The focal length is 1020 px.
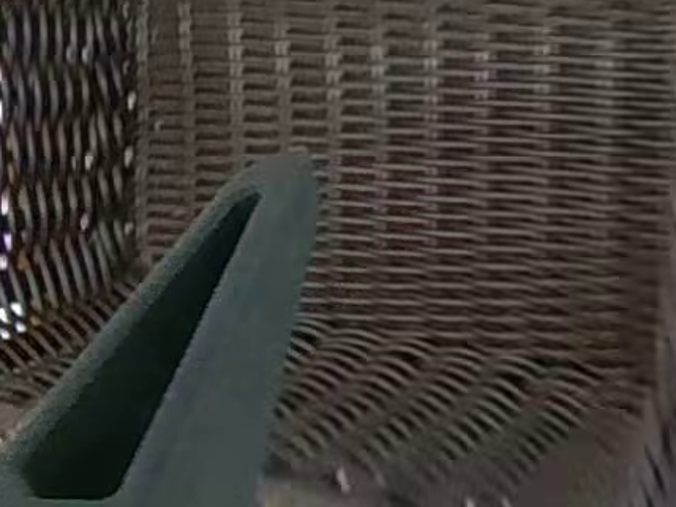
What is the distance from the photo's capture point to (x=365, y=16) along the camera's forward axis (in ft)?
1.34

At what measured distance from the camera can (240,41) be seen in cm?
44.8

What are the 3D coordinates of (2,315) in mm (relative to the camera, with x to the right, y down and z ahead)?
(-131, 24, 454)

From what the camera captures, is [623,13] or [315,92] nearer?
[623,13]

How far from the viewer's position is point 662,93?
343 mm

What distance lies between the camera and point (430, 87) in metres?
0.40

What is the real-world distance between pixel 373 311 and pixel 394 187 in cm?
5.2

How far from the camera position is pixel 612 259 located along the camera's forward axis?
36.2cm

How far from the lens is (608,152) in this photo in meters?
0.36

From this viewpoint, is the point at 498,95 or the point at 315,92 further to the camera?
the point at 315,92

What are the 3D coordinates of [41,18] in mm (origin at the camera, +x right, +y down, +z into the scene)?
(-116, -97, 451)

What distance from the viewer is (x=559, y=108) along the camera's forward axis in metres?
0.37

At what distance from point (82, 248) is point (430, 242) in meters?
0.16

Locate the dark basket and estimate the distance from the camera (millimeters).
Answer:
[444, 123], 395 millimeters

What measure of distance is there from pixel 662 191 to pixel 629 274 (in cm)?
3.2

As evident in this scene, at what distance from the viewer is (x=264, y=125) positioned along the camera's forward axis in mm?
443

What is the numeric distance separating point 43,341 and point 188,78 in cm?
12.6
